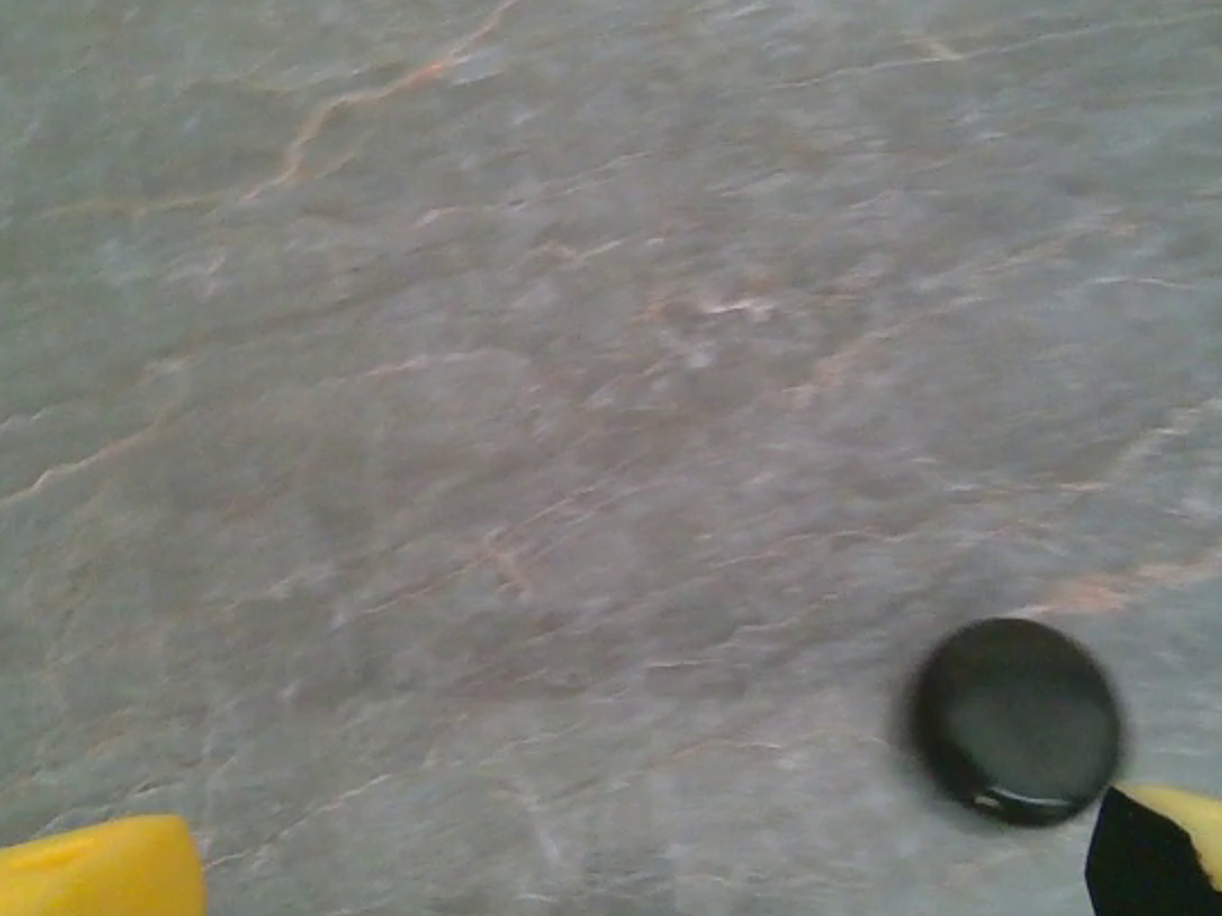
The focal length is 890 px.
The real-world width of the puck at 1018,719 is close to 4.9 cm.
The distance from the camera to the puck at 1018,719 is 20.3 cm.
